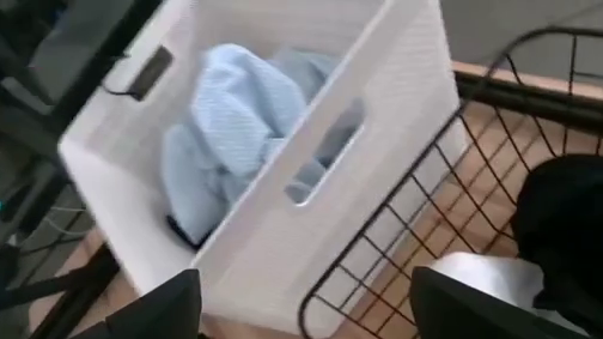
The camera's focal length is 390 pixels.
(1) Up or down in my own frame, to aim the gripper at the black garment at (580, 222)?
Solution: For pointing at the black garment at (580, 222), the required vertical shift in gripper coordinates is down.
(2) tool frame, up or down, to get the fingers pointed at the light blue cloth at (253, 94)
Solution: In the tool frame, pointing straight at the light blue cloth at (253, 94) requires the gripper to move up.
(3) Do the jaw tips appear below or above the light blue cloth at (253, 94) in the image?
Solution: In the image, the jaw tips are below the light blue cloth at (253, 94).
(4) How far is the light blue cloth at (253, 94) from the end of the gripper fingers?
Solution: From the end effector fingertips to the light blue cloth at (253, 94) it is 11.2 in.
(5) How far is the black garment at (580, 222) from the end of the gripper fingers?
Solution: From the end effector fingertips to the black garment at (580, 222) it is 8.2 in.
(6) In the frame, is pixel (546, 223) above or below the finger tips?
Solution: In the frame, pixel (546, 223) is above the finger tips.
